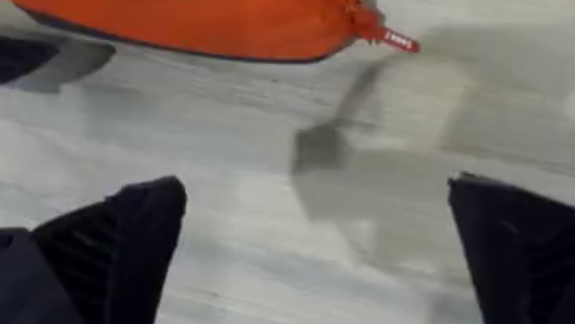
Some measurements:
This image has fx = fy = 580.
Question: Tell me how far into the scene the surface at [361, 23] sits, measured from the camera.
Answer: About 33.3 centimeters.

Question: Determine whether the surface at [414, 321] is positioned at a distance of less than 20 centimeters from the camera.
Answer: No.

Question: distance camera the surface at [492, 171]
Answer: About 37.4 centimeters.

